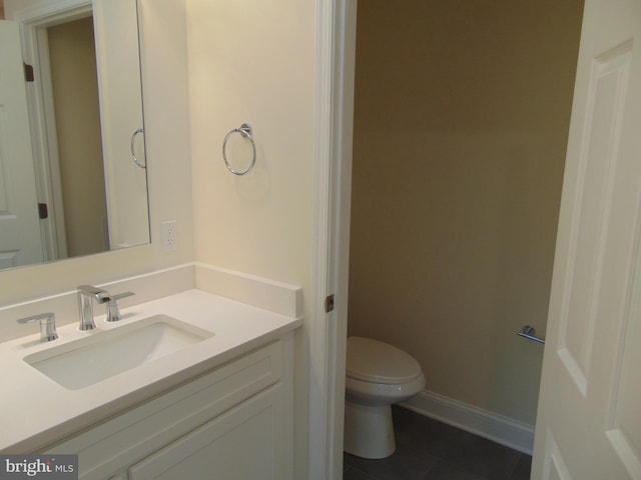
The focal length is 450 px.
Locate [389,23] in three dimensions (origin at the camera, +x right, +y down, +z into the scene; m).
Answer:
(0.34, -1.07, 2.22)

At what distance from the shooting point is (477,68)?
6.62 feet

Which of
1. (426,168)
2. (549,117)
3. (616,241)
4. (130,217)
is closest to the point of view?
(616,241)

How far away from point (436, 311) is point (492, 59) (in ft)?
3.99

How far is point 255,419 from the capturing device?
135 centimetres

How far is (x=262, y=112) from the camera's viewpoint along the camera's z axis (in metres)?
1.44

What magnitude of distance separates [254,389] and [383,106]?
1.57 meters

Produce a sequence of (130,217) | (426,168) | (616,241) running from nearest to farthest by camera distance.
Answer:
(616,241) < (130,217) < (426,168)

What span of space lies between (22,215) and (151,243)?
0.41 metres

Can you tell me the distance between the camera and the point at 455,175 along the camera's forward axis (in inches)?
84.3

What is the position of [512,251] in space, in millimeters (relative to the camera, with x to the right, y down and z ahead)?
(865, 52, 2031)

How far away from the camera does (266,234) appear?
1.51 meters

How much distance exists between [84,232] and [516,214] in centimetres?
172

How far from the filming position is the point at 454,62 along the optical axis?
2072mm

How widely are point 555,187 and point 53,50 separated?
1900 millimetres

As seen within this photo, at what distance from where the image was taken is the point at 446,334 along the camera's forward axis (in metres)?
2.29

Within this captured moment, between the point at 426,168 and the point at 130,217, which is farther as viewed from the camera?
the point at 426,168

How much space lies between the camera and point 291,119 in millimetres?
1376

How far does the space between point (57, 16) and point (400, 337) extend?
6.70 ft

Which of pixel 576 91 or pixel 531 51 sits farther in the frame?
pixel 531 51

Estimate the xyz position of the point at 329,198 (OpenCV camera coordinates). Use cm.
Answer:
(3, -12, 133)

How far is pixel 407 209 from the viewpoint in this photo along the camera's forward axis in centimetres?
231
